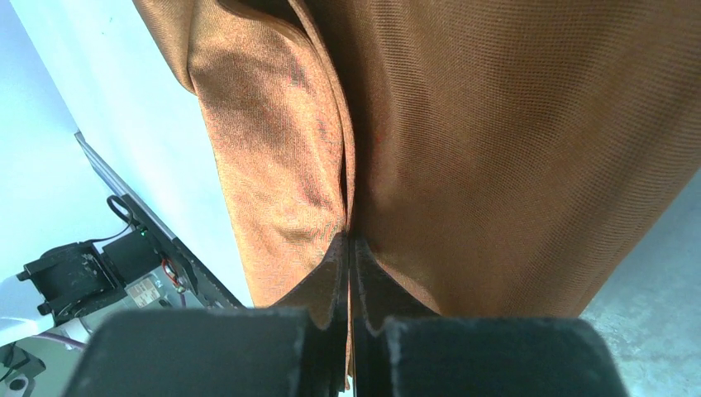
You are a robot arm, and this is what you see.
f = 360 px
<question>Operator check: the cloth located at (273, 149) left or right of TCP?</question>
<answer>Left.</answer>
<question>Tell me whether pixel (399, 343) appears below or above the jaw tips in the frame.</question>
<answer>Below.</answer>
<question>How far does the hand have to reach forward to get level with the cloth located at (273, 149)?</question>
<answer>1.0 inches.</answer>
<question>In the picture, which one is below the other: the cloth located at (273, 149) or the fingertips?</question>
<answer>The fingertips.</answer>
